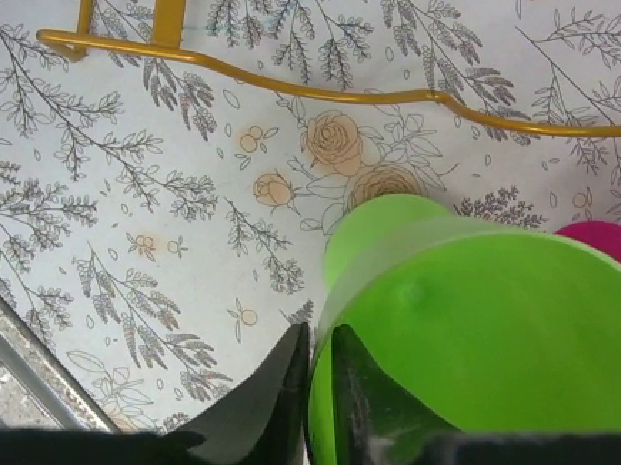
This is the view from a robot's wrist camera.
Tell me if the rack rail @ 290,90 is beyond 20 centimetres from the camera. Write 1 for yes and 0 for no. Answer: 1
Estimate depth: the spot at pixel 321,110. A rough figure will do. Answer: 28 centimetres
What's the depth of the spot at pixel 291,288 in this frame? A rough figure will do. Answer: 29 centimetres
